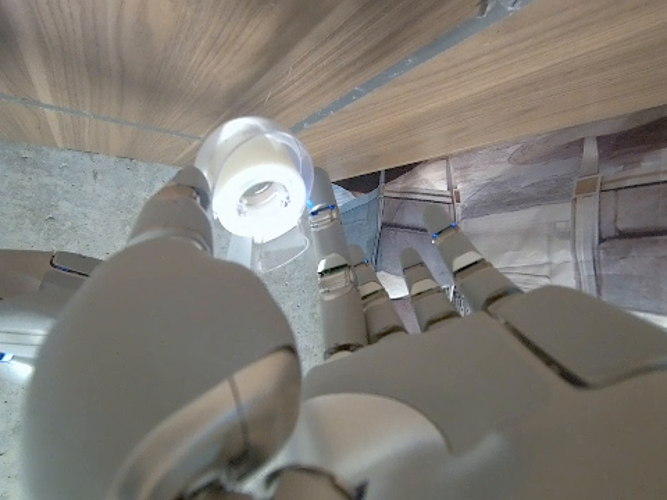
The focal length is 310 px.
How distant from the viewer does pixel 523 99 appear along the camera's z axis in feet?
1.046

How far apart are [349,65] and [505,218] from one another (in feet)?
1.049

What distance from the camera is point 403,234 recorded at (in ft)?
1.965

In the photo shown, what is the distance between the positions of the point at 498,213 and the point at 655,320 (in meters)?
0.208

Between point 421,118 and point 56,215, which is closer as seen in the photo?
point 421,118

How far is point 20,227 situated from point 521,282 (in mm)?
794

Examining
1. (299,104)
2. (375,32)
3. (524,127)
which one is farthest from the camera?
(524,127)

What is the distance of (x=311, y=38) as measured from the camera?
0.238m

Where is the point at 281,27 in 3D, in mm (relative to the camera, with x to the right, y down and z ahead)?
(-37, -147, 226)

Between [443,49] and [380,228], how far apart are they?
0.424 metres

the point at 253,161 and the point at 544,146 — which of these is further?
the point at 544,146

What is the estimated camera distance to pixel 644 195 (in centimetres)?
32.5

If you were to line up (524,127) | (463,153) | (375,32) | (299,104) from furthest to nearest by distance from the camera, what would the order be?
1. (463,153)
2. (524,127)
3. (299,104)
4. (375,32)

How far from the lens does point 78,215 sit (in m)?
0.564

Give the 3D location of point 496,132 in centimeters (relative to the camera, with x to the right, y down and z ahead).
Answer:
(21.7, -14.3, 41.2)

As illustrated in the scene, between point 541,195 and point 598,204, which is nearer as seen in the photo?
point 598,204

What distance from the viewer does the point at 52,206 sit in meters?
0.544

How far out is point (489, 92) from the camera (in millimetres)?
310

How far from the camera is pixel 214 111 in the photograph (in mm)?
373

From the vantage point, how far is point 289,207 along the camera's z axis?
145 millimetres

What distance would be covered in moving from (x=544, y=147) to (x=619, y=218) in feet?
0.425

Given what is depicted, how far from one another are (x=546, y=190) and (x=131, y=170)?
27.87 inches

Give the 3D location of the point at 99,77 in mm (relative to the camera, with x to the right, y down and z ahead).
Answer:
(-223, -151, 302)
